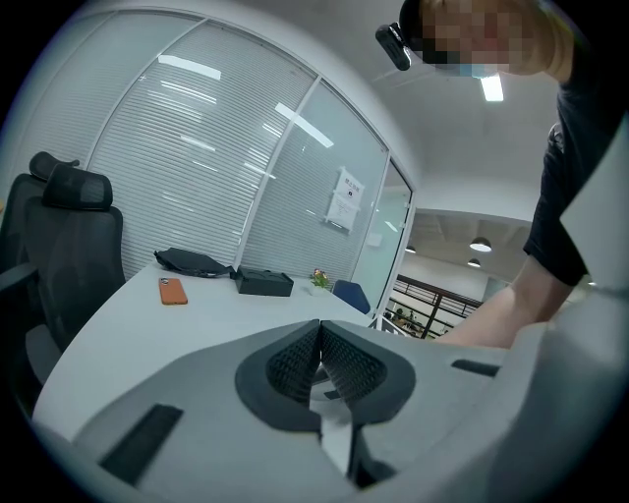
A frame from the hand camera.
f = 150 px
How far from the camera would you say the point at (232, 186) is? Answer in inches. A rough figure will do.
It's roughly 28in from the lens.
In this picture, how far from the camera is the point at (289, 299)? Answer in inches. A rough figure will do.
Looks like 26in.
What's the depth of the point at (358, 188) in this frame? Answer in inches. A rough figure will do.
It's about 49in away.
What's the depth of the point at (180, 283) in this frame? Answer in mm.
Looks like 399mm.
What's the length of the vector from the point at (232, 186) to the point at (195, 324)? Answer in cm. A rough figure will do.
Looks like 71cm.
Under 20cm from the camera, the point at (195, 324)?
no
